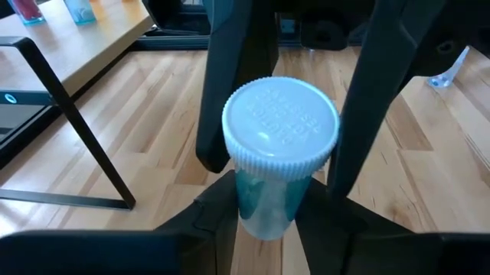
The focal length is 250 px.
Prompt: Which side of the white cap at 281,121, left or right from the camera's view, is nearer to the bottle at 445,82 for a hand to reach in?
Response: Right.

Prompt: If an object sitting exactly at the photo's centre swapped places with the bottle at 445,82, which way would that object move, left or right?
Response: Right.

